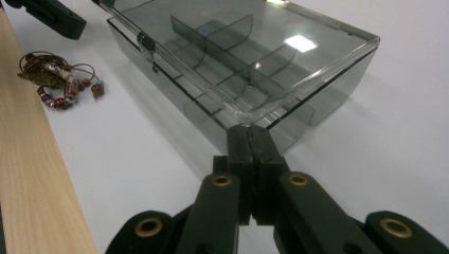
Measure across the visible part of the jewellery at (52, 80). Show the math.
Actual size ~ 7.5 cm
Edges: (21, 71), (101, 95)
Size in pixels = sqrt((101 - 21)**2 + (95 - 71)**2) = 84 px
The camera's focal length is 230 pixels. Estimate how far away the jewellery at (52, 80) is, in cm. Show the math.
Distance from the camera = focal length * actual size / size in pixels = 230 * 7.5 / 84 = 20.5 cm
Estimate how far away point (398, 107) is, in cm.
18.0
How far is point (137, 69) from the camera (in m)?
0.229
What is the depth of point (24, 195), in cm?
17.4
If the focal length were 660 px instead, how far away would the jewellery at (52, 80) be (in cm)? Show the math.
Distance from the camera = focal length * actual size / size in pixels = 660 * 7.5 / 84 = 58.9 cm
